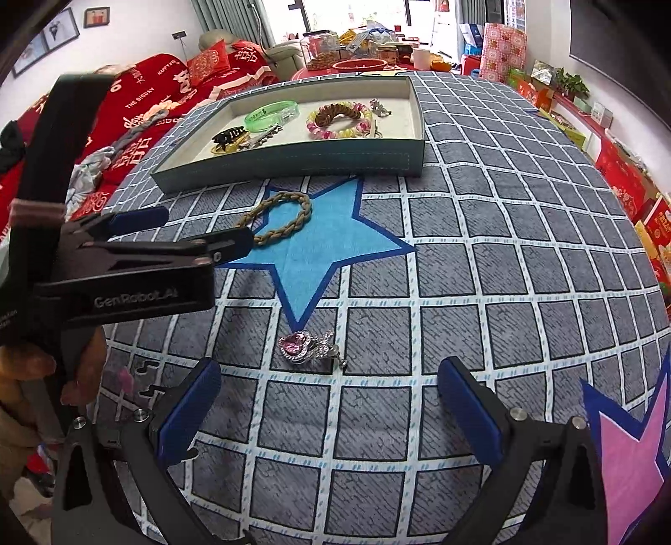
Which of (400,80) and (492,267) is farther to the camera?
(400,80)

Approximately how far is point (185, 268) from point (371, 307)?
0.310ft

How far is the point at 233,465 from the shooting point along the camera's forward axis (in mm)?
104

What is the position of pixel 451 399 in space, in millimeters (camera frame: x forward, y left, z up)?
(93, -52, -48)

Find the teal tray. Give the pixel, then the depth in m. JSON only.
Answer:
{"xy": [294, 162], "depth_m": 0.194}

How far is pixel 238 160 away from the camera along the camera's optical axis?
0.199 meters

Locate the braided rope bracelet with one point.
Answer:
(279,218)

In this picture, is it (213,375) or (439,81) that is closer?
(213,375)

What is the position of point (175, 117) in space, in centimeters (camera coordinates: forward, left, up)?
(91.8, 77.1, 85.2)

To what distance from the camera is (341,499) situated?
0.294 ft

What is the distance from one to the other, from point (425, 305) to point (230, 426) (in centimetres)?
12.4

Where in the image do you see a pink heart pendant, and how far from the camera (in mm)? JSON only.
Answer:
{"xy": [308, 347], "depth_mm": 125}

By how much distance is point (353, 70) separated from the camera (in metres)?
0.576

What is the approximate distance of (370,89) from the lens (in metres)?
0.278

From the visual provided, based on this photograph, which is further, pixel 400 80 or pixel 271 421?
pixel 400 80

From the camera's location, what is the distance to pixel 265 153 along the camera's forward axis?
18.9cm

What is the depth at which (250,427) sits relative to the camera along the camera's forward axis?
0.114 m

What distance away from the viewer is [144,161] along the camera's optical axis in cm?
36.4

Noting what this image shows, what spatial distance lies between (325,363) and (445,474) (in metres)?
0.084
